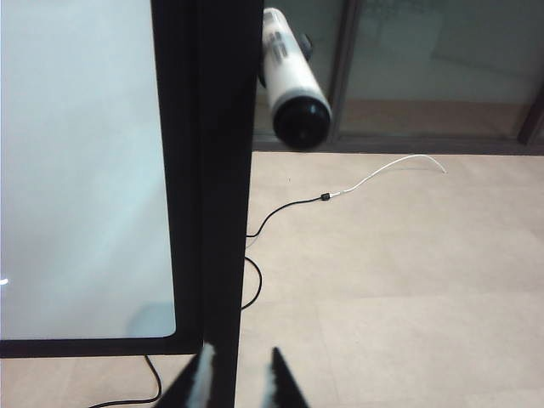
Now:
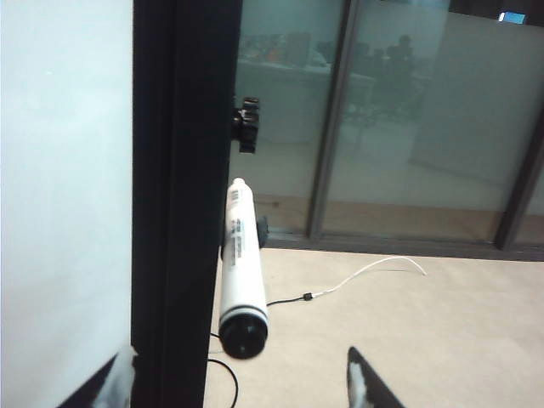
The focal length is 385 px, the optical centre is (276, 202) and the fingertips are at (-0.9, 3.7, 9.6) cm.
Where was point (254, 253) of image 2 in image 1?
[299, 57]
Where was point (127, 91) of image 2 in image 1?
out of view
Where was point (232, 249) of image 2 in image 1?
[275, 55]
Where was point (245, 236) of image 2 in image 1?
[287, 44]
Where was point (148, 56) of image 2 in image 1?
out of view
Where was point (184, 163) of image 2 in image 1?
out of view
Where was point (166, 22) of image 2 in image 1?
out of view
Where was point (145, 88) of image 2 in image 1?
out of view
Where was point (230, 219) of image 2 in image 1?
[267, 33]
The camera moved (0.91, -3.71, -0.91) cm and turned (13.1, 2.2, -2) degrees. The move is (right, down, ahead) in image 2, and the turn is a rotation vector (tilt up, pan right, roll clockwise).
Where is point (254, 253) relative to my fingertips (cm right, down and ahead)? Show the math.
Match in image 1: (299, 57)
Lens distortion: small
Without the rotation = (299, 57) rotated by (-13.1, -2.2, 2) degrees = (287, 152)
Disparity in y = 152 − 253 = -101 px
Pixels from centre = 152 − 202 = -50 px
Depth = (focal length × move down − pixels from centre × move ahead) ÷ disparity = (385 × (-3.71) − (-50) × (-0.91)) ÷ (-101) = (-1428.35 − 45.5) ÷ (-101) = -1473.85 ÷ (-101) = 14.6 cm
Right of the camera = (x − centre x) × depth ÷ focal length = (254 − 276) × 14.6 ÷ 385 = -0.8 cm
Down from the camera = (y − centre y) × depth ÷ focal length = (253 − 202) × 14.6 ÷ 385 = 1.9 cm
From the fingertips = (right, down, depth) − fingertips = (-0.8, 1.9, 14.6) − (-0.9, 3.7, 9.6) = (0.1, -1.8, 5.0) cm
Between the fingers? no
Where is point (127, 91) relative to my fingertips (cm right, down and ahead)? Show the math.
Match in image 1: out of view, so can't triangulate
Estimated depth ≈ 13.7 cm
Right of the camera = (x − centre x) × depth ÷ focal length = (127 − 276) × 13.7 ÷ 385 = -5.3 cm
Down from the camera = (y − centre y) × depth ÷ focal length = (91 − 202) × 13.7 ÷ 385 = -3.9 cm
From the fingertips = (right, down, depth) − fingertips = (-5.3, -3.9, 13.7) − (-0.9, 3.7, 9.6) = (-4.4, -7.6, 4.1) cm
Between the fingers? no
